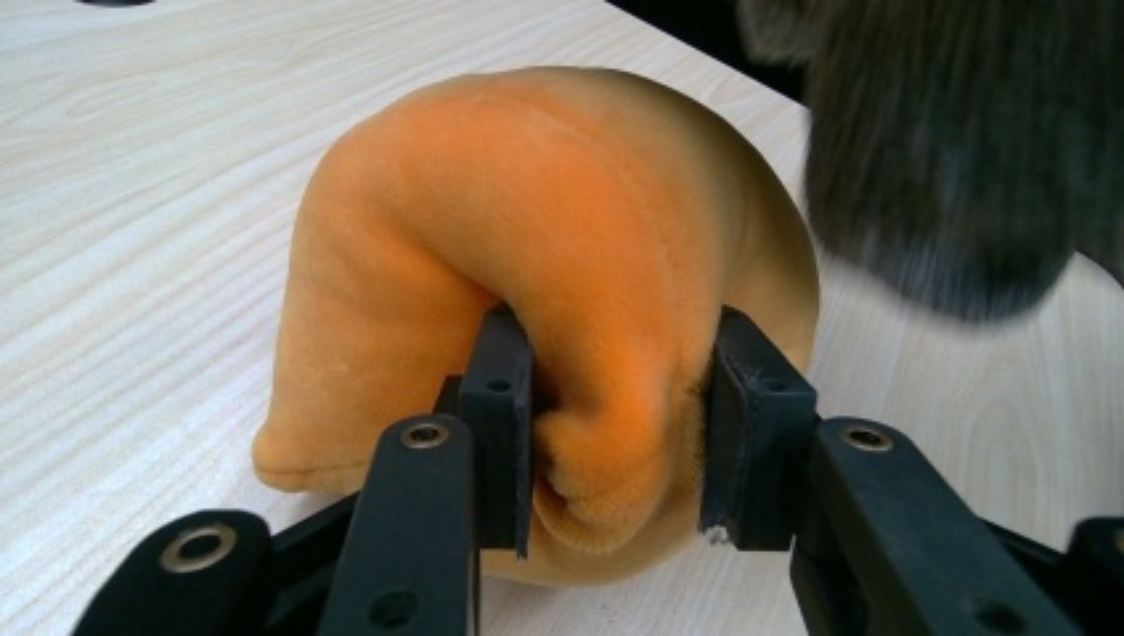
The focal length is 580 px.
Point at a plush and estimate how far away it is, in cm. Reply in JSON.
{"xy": [547, 192], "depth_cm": 8.0}
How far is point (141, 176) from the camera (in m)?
0.21
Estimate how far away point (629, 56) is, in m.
0.36
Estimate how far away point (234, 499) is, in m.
0.15
